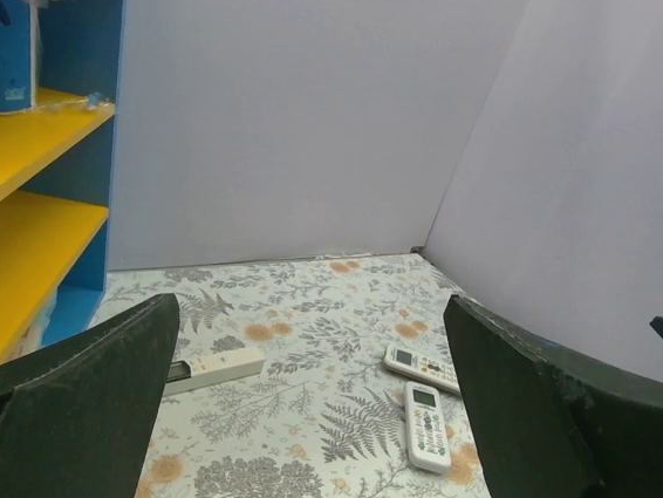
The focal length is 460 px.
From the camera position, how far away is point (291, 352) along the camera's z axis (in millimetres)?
653

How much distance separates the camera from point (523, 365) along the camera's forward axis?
0.097 meters

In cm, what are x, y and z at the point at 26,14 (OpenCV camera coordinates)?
(-26.5, -20.4, 38.7)

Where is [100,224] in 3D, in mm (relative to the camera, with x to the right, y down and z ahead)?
(-283, -30, 551)

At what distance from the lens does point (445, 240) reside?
1.091 meters

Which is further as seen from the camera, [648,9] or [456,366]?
[648,9]

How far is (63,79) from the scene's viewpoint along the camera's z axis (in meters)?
0.505

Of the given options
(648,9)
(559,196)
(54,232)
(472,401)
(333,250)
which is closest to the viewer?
(472,401)

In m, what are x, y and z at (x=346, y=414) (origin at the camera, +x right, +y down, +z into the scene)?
(0.018, 0.208, 0.579)

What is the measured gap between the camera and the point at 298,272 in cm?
85.9

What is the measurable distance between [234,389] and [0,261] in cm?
28.9

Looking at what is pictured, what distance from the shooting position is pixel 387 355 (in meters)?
0.681

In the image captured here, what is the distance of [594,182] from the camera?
81.6 cm

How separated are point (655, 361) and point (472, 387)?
2.560ft

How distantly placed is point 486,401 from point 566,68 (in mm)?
904

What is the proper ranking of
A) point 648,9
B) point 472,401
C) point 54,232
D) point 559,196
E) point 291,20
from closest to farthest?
point 472,401
point 54,232
point 291,20
point 648,9
point 559,196

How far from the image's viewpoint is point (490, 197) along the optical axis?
3.245 ft

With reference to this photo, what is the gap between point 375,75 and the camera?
2.656ft

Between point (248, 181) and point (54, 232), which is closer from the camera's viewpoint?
point (54, 232)

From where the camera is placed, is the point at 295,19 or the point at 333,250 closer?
the point at 295,19

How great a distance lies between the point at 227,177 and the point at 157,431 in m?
0.417

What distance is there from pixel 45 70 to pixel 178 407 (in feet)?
1.335

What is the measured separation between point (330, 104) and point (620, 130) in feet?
1.602
